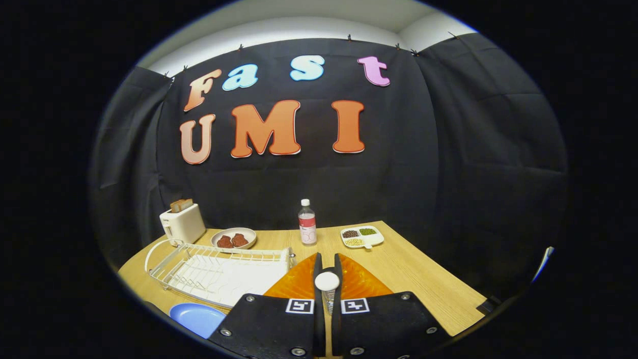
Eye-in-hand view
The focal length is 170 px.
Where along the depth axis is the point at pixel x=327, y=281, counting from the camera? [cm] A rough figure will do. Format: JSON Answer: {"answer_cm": 8}
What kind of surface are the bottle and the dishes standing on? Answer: A light wooden table
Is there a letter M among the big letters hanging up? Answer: Yes, there is.
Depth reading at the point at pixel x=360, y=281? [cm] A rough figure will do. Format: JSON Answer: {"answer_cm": 9}
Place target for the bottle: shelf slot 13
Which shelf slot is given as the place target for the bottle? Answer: Shelf slot 13
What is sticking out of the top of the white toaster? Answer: A slice of bread is sticking out of the toaster.
